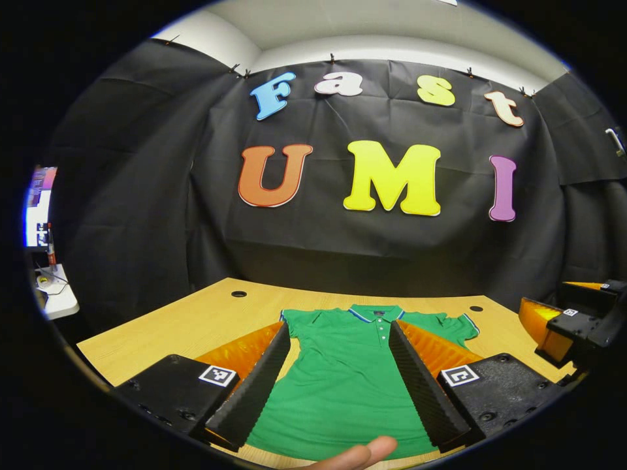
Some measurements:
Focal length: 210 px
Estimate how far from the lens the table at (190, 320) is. 16.5 in from the camera.
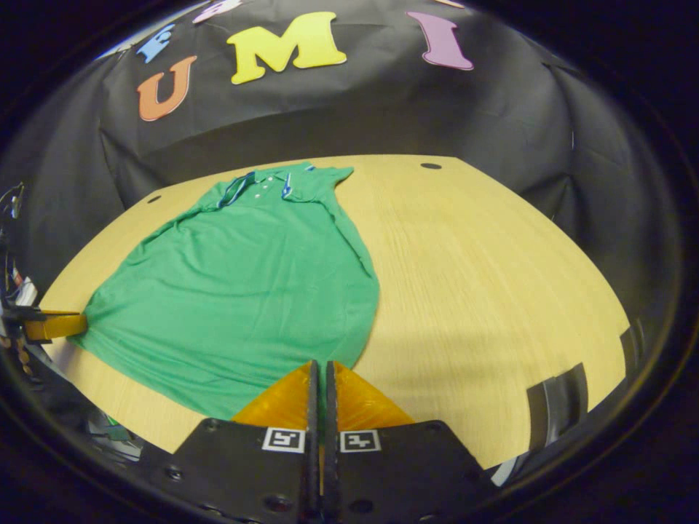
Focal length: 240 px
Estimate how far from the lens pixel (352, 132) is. 22.4 in from the camera.
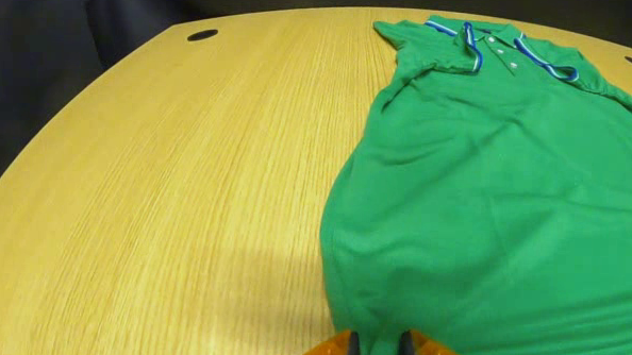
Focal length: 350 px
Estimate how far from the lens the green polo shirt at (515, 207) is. 7.0 in from the camera.
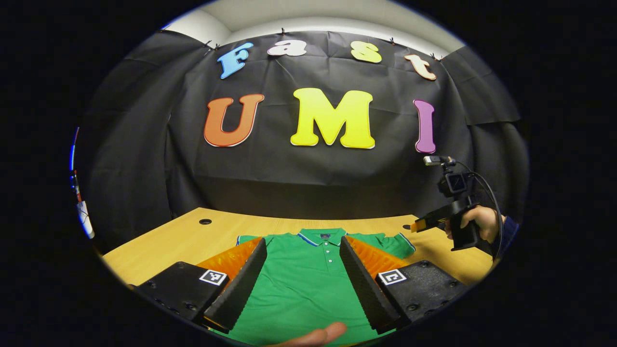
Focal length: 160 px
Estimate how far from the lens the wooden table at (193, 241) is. 12.8 in from the camera.
